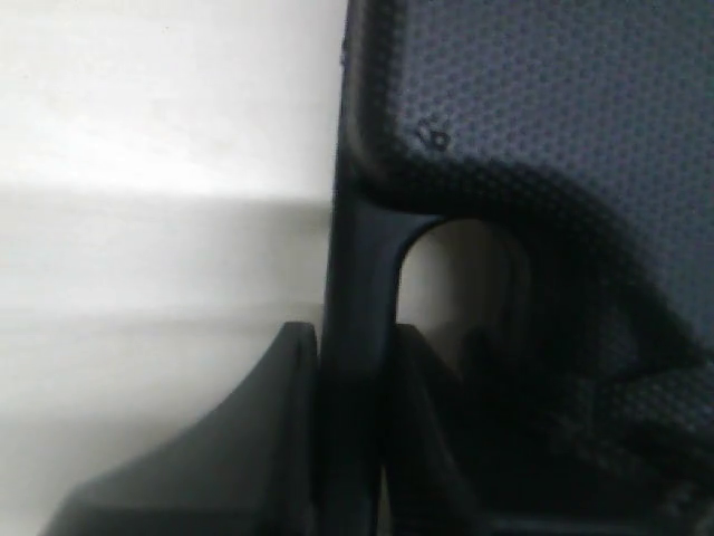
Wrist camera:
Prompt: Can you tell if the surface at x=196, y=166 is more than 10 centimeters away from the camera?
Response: yes

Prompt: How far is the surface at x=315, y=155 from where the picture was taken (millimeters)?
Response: The depth is 149 millimeters.

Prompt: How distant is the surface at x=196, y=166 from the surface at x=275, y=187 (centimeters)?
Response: 2.1 centimeters

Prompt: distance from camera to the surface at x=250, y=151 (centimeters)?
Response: That's 14.8 centimeters.

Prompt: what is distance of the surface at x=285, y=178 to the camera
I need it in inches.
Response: The camera is 5.9 inches from the surface at x=285, y=178.

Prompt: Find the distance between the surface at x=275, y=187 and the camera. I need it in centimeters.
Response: Maybe 14.9 centimeters.

